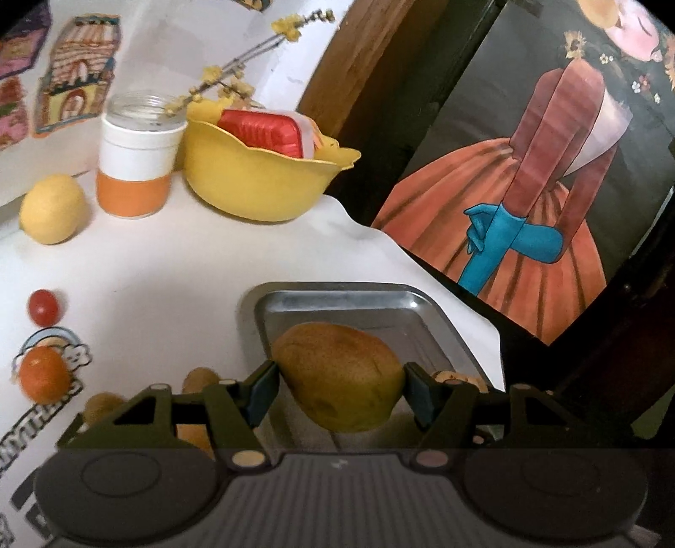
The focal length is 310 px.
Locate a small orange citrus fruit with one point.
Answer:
(44, 379)

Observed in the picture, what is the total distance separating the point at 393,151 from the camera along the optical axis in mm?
599

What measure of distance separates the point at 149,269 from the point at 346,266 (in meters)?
0.210

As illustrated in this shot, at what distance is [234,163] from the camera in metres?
0.250

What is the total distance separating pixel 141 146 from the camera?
7.67 inches

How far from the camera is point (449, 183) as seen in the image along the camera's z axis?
0.599 metres

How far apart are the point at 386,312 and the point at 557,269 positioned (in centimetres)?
57.0

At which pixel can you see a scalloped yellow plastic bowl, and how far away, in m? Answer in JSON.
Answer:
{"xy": [257, 185], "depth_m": 0.274}

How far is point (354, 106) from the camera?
0.392 metres

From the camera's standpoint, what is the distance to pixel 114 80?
0.564ft

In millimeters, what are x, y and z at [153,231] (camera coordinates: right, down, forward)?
(-171, -55, 245)

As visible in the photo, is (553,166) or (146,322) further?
(553,166)

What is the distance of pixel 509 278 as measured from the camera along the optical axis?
66.1 cm

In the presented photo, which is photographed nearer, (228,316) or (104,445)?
(104,445)

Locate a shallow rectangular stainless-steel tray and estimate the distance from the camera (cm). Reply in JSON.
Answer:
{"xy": [359, 297], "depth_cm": 28.7}

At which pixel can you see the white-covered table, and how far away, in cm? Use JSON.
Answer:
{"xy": [177, 261], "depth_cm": 23.5}

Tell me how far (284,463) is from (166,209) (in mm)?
301

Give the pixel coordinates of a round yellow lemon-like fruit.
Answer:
(52, 209)

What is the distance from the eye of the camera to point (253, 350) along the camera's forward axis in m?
0.198

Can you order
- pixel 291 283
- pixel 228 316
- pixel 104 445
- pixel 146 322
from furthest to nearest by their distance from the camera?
pixel 291 283 → pixel 228 316 → pixel 146 322 → pixel 104 445

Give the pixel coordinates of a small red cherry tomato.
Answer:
[42,306]

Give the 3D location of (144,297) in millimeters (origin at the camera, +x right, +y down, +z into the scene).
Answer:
(-141, 4, 194)

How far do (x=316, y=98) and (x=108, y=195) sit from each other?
12.40 inches
